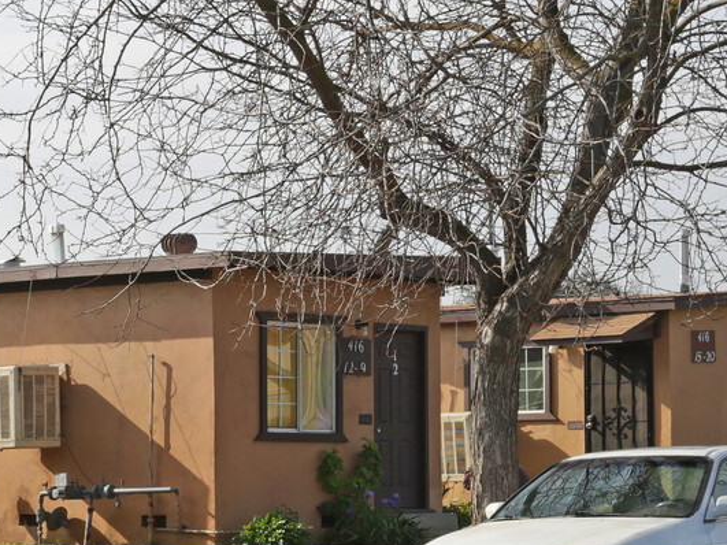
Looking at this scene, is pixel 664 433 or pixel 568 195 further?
pixel 664 433

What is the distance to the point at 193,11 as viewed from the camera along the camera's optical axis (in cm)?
1218

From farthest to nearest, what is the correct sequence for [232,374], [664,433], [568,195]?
[664,433], [232,374], [568,195]

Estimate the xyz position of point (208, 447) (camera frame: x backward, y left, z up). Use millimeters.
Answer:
(-20755, 1805, -2044)

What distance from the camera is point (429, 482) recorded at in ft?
77.8

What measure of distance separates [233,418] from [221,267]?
194cm

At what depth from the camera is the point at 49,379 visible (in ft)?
72.1

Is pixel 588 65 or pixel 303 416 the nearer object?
pixel 588 65

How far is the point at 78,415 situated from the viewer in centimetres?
2216

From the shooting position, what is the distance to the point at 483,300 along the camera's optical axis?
48.9ft

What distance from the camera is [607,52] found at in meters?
12.6

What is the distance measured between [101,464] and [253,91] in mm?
10288

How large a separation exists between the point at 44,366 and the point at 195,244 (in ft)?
22.2

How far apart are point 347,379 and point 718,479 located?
32.4 ft

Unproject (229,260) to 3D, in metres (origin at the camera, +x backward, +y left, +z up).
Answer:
(-13.34, 1.00, 0.09)

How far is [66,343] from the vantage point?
2238cm

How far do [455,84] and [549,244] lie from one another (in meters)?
2.42

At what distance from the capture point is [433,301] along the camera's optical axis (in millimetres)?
23448

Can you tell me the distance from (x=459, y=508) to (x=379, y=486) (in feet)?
6.40

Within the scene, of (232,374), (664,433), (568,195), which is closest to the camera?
(568,195)

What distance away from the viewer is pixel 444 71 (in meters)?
12.0

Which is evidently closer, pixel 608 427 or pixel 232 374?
pixel 232 374

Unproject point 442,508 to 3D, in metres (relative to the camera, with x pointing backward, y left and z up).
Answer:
(-23.79, -1.05, -3.14)
